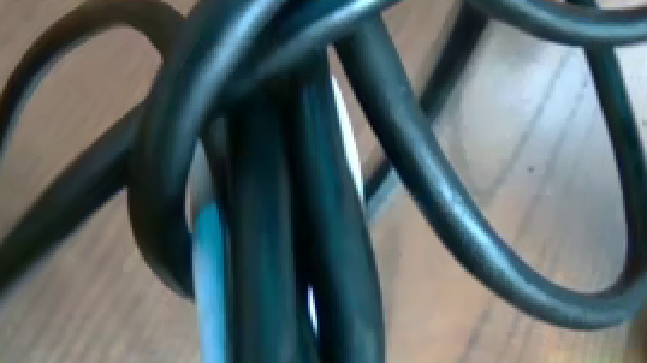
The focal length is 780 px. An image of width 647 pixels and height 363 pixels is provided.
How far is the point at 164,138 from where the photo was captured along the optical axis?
0.224ft

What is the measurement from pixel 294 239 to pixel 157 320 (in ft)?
0.630

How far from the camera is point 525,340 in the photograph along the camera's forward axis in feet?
1.189

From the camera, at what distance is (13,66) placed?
245 millimetres

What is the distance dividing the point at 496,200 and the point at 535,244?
0.032 m

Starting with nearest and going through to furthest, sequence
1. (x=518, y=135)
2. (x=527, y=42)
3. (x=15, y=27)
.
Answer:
(x=15, y=27) → (x=518, y=135) → (x=527, y=42)

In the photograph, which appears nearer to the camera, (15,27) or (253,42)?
(253,42)

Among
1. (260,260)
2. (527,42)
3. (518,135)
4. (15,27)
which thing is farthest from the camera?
(527,42)

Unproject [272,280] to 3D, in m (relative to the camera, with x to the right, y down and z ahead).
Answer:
(-0.004, 0.008, 0.066)

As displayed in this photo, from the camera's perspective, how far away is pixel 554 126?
42.0 cm

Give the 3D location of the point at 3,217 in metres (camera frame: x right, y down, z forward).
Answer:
(-0.094, 0.011, 0.230)

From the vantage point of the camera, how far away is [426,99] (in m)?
0.360

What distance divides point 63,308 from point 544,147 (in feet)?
0.879

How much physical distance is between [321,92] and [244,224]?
0.015 meters

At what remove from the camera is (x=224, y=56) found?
68 millimetres

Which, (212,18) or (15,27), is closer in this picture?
(212,18)

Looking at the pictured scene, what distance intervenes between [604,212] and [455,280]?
134mm

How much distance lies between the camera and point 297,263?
6.9cm

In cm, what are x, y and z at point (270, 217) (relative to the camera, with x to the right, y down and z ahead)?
(-0.5, 0.3, 6.8)

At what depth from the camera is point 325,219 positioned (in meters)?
0.070

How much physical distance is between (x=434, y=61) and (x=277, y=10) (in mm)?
305

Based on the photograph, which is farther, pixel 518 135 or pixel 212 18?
pixel 518 135

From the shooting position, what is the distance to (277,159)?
0.071 meters
